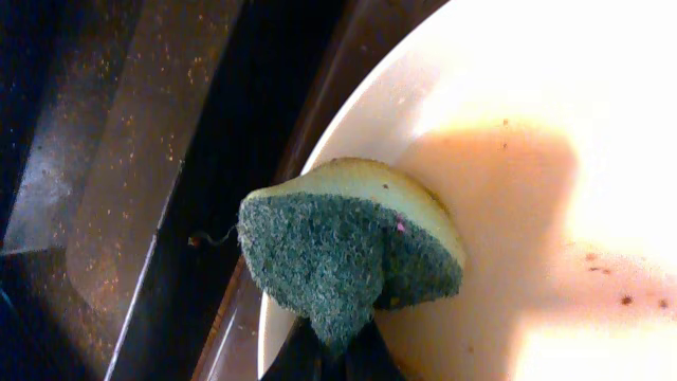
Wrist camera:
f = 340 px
From the viewpoint of this photo, pixel (x=397, y=265) is eight centimetres away.
The front-to-back separation from pixel (x=297, y=309) back to pixel (x=255, y=343) is four centimetres.
As the crow flies, pixel (x=298, y=258) to pixel (x=642, y=156) is eight centimetres.
The z-distance from the camera to pixel (x=298, y=258) is eight centimetres.
The direct distance between pixel (x=297, y=309) and pixel (x=255, y=343) works out to five centimetres.
The estimated depth of pixel (x=438, y=233) from the camera is eight centimetres.
